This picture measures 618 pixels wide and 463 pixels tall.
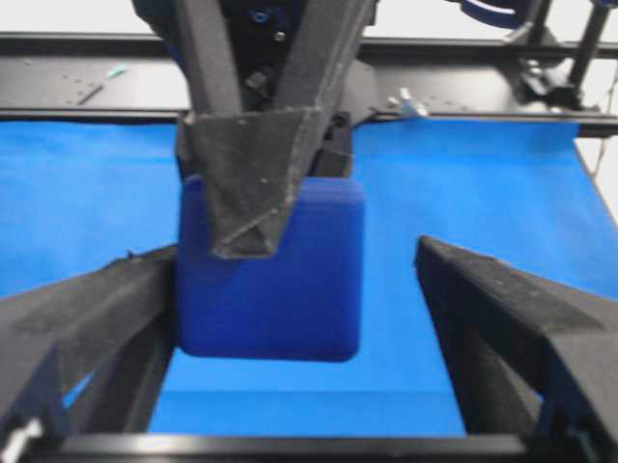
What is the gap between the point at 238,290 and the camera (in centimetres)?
13.2

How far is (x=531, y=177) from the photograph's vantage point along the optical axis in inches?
24.11

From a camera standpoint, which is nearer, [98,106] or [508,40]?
[98,106]

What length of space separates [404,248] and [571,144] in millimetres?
243

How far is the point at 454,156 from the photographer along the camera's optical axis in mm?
632

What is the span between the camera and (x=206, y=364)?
45.3cm

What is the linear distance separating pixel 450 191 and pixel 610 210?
0.153 meters

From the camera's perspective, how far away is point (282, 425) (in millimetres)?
420

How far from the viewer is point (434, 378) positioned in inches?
17.70

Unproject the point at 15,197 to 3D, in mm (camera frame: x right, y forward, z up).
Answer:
(-264, 573, 29)

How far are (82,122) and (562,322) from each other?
0.626 meters

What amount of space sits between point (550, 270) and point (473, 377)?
436mm

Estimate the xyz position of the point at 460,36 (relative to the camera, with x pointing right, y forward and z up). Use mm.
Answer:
(214, 810, 254)

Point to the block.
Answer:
[279,289]

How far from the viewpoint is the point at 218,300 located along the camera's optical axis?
0.434ft

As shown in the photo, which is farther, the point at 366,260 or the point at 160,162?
the point at 160,162

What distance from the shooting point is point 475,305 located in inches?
4.75

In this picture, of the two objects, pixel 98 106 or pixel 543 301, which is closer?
pixel 543 301
